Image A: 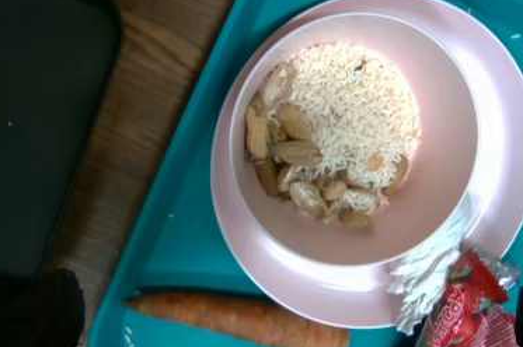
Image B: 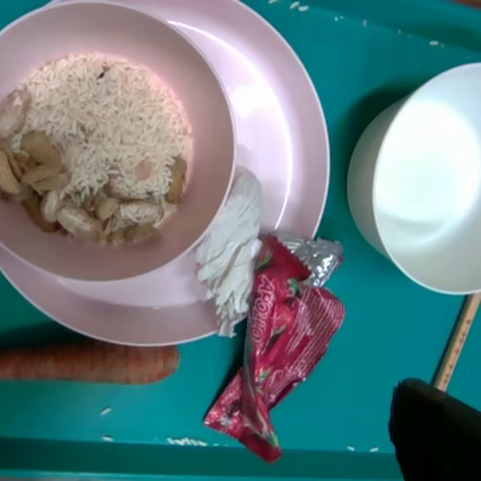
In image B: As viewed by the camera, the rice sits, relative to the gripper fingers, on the left.
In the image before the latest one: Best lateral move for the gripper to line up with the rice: right.
